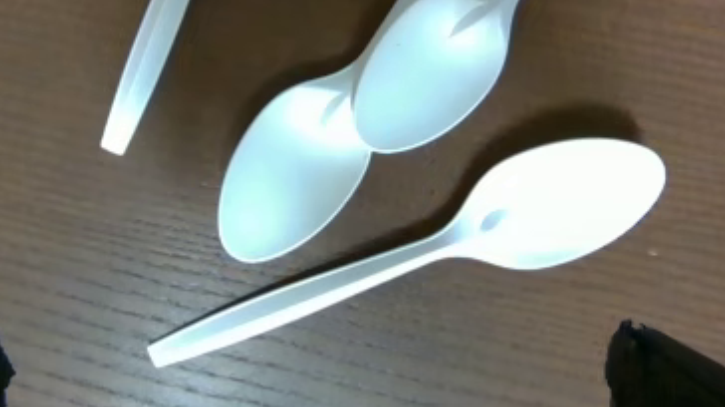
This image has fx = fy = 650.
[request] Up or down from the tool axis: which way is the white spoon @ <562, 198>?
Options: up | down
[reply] down
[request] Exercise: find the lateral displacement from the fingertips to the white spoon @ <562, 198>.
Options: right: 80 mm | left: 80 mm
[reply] right: 80 mm
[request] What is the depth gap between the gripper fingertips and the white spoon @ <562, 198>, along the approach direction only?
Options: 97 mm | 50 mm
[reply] 97 mm
